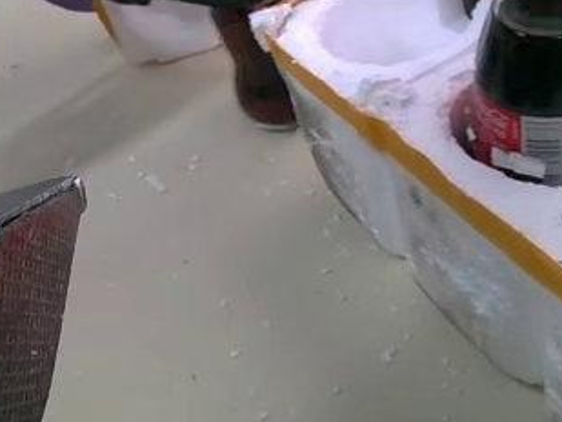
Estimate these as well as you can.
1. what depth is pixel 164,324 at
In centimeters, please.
34.9 centimeters
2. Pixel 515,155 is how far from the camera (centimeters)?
23.5 centimeters
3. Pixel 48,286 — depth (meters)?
0.086 meters
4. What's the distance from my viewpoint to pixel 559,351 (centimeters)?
23.2 centimeters
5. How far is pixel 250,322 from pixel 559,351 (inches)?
5.9 inches
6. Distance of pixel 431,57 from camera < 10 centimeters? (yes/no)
no
